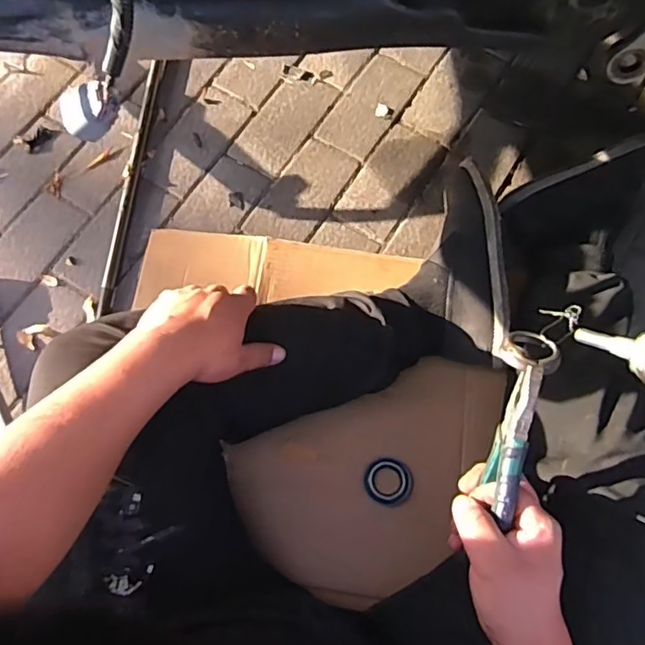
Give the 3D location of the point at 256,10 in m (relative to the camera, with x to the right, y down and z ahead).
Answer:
(-0.052, -0.248, 0.450)

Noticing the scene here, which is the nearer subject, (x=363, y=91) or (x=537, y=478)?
(x=537, y=478)

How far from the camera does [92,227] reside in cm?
84.3

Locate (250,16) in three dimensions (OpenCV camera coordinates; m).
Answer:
(-0.058, -0.245, 0.452)

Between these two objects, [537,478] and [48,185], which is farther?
[48,185]

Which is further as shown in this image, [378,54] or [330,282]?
[378,54]

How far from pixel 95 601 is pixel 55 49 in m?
0.46

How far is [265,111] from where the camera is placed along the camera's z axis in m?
0.91

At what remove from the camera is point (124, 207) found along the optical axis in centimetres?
84.8

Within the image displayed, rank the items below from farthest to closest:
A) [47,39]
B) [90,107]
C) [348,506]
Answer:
1. [348,506]
2. [47,39]
3. [90,107]

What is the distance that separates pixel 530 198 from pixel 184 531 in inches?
23.73

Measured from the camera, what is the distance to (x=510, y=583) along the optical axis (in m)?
0.45

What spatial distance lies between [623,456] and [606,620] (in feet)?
0.49

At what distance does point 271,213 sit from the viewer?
0.85m

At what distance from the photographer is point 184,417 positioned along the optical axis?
0.55 metres

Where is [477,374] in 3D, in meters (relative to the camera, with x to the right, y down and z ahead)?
(0.204, 0.068, 0.743)

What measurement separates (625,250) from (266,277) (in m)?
0.51

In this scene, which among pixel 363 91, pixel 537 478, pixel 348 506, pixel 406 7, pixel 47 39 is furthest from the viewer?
pixel 363 91

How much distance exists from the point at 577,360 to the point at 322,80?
0.60 m

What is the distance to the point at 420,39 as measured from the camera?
496 mm

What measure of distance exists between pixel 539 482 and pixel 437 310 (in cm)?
23.6

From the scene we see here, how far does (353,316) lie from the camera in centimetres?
66.1

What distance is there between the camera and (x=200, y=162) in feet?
2.89
